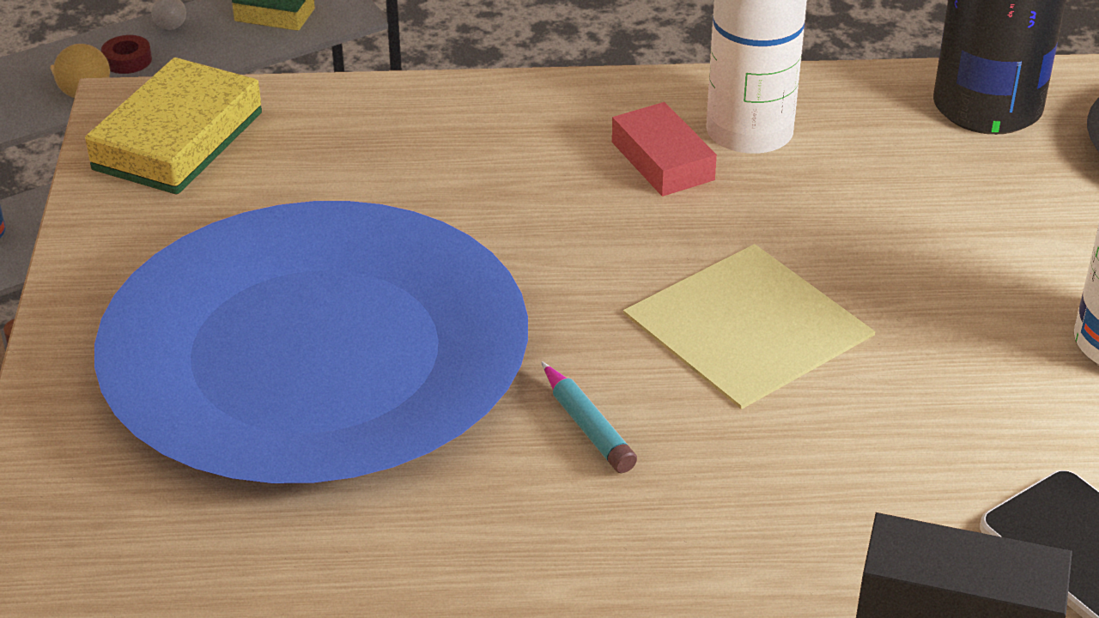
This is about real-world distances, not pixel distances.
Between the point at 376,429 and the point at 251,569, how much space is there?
0.377 ft

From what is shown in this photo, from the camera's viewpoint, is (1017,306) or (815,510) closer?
(815,510)

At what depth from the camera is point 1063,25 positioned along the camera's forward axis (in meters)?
3.165

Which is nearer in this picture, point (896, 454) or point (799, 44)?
point (896, 454)

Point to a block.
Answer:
(664, 148)

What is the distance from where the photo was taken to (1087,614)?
957 millimetres

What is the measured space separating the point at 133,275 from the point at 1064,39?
2.312 m

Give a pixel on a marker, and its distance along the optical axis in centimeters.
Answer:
(591,421), 105.5 centimeters

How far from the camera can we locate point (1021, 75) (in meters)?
1.257

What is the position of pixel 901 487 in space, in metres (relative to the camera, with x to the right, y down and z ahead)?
(0.194, 0.098, 1.034)

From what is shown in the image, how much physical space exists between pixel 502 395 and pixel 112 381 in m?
0.224

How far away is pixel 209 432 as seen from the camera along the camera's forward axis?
1053mm

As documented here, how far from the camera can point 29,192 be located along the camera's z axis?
2.448 m

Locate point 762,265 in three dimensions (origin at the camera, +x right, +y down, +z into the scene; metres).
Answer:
(0.134, -0.027, 1.179)

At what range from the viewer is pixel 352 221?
1.195 m

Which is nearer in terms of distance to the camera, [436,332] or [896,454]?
[896,454]

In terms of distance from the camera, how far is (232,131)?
1283mm

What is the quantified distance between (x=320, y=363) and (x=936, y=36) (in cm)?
223.0

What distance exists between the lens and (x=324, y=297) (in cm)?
115.4
